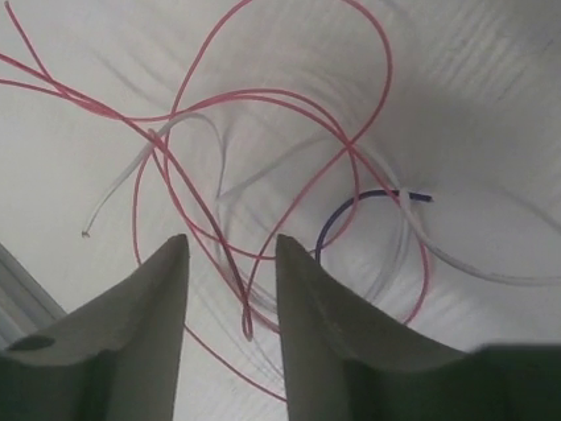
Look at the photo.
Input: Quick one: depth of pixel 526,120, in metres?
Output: 0.142 metres
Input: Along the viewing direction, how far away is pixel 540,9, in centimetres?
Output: 13.4 centimetres
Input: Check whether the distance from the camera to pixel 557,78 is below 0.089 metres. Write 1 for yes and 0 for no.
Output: 0
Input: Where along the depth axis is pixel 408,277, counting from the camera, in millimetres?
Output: 169 millimetres
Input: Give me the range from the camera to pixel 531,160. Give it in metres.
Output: 0.144 metres
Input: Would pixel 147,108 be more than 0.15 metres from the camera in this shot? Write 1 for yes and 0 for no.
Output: 1
